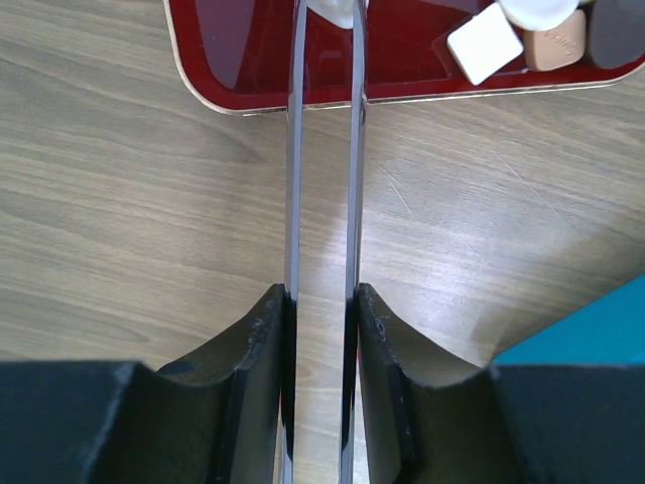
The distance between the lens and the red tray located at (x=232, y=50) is 21 cm.
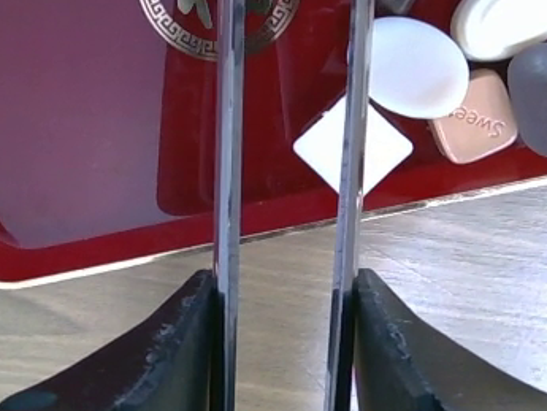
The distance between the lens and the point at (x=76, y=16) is 21 cm.
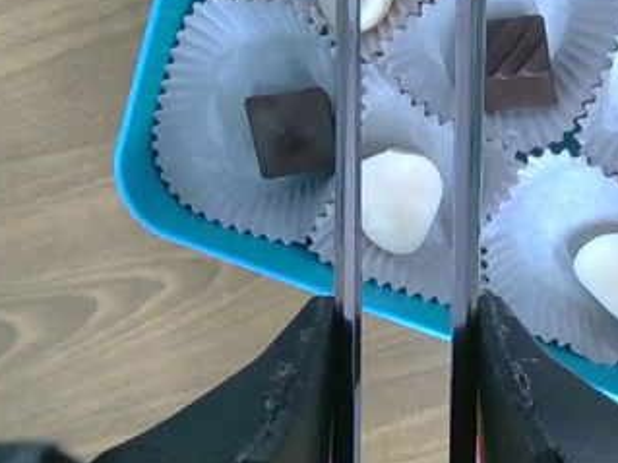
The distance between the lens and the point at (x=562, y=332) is 24 cm.
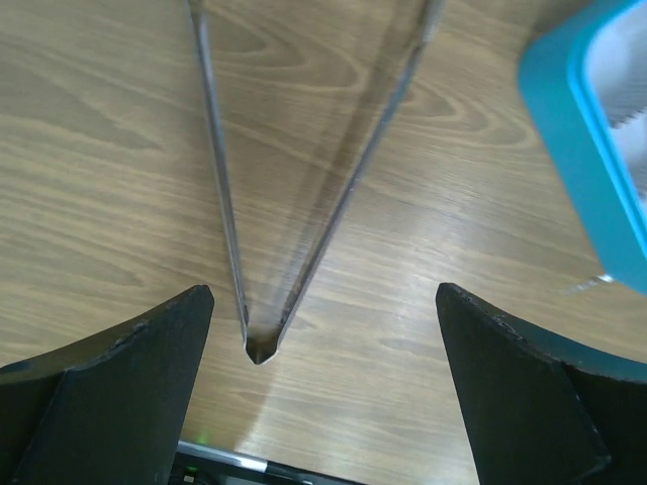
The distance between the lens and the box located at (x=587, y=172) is 23 cm.
